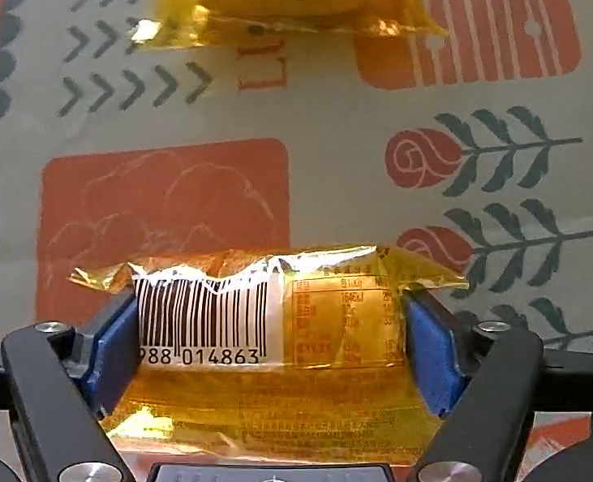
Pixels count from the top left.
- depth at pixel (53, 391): 8.3 centimetres
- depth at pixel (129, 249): 22.8 centimetres
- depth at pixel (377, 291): 13.5 centimetres
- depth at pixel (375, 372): 13.3 centimetres
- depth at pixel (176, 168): 23.3 centimetres
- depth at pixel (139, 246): 22.8 centimetres
